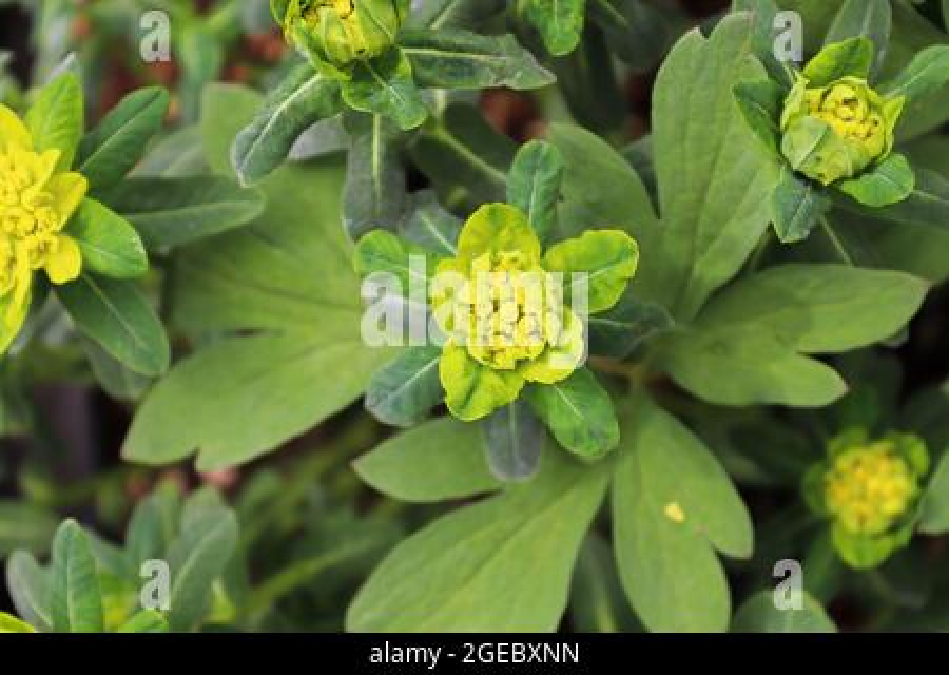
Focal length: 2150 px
**Question:** Let me know the depth of the green leaf @ x=262, y=317. [mm] Roughly is fine.
**Answer:** Approximately 518 mm

**Question:** Let me know the depth of pixel x=669, y=494. [mm] Roughly is fine.
**Answer:** Approximately 489 mm

**Question:** Let me know the depth of the flower bud @ x=838, y=129. [mm] Roughly is fine.
**Answer:** Approximately 434 mm

**Question:** Let me know the depth of the clustered yellow flower head @ x=869, y=492. [mm] Roughly is fine.
**Answer:** Approximately 500 mm

**Question:** Let me know the depth of the flower center @ x=507, y=311. [mm] Roughly is fine.
**Answer:** Approximately 427 mm

**Question:** Let me know the depth of pixel x=287, y=408. [mm] Roughly is fine.
**Answer:** Approximately 510 mm

